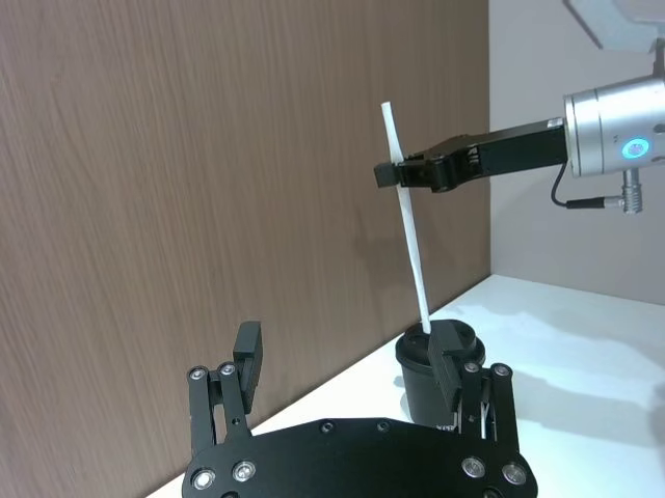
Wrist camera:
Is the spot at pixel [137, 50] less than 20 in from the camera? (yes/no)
Yes
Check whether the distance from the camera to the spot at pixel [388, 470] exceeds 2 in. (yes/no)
Yes
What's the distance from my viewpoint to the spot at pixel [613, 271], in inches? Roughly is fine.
About 27 in from the camera.
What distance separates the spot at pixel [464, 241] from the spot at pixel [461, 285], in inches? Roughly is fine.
roughly 3 in
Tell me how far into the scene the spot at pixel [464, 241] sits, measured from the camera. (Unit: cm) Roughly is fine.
That's 76 cm.
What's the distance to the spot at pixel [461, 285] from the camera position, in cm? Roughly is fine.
The depth is 77 cm.
